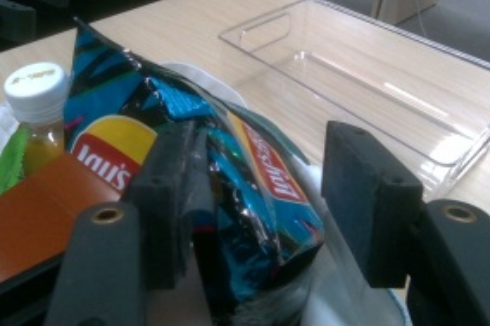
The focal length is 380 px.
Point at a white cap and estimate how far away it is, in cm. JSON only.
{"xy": [35, 87], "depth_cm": 18.0}
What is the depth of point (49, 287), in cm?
6.4
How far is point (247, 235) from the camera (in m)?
0.104
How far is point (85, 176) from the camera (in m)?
0.115
